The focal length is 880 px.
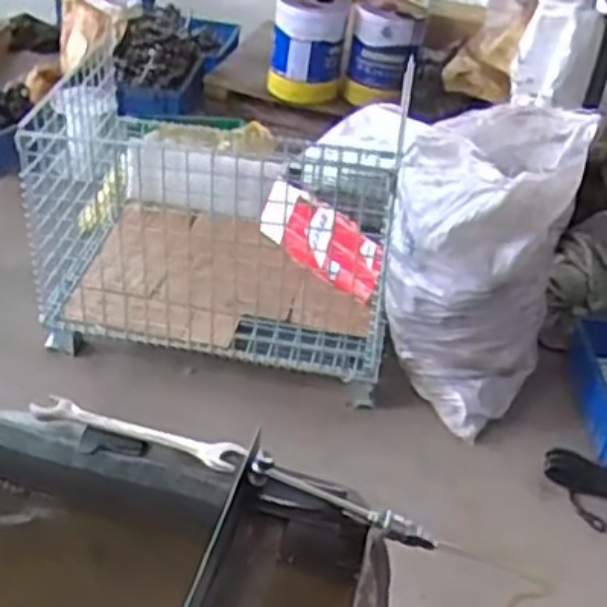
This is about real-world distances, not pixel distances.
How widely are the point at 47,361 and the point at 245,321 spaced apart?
1.797ft

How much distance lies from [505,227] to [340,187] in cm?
70.0

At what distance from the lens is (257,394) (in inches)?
89.06

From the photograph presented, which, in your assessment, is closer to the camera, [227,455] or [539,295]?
[227,455]

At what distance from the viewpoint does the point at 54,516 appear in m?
0.93

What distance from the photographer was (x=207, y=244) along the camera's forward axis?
201.2 centimetres

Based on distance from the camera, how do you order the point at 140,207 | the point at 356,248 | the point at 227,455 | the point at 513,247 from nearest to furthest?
the point at 227,455
the point at 513,247
the point at 140,207
the point at 356,248

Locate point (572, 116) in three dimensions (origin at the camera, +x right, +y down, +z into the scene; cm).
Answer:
(53.5, -37.3, 176.3)

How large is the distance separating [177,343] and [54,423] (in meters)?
1.21

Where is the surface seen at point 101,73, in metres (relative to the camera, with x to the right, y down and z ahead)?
(-0.582, -0.661, 2.489)

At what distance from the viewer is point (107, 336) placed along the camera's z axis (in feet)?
6.93

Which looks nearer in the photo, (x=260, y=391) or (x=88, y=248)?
(x=88, y=248)

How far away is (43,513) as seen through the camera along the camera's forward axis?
3.046 feet

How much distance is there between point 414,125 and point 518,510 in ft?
3.63

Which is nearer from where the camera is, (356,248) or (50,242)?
(50,242)

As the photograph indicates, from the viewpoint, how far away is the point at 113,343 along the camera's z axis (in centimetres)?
213.7

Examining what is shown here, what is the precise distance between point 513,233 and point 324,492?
1.03 meters

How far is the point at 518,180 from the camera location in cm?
159.1

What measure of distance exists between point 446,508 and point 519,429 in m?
0.25

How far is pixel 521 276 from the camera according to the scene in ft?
6.26

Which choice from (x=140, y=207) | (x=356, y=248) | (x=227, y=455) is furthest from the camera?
(x=356, y=248)

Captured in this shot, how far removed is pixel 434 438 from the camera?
81.95 inches

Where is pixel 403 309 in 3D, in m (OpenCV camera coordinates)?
(0.224, 0.013, 1.986)
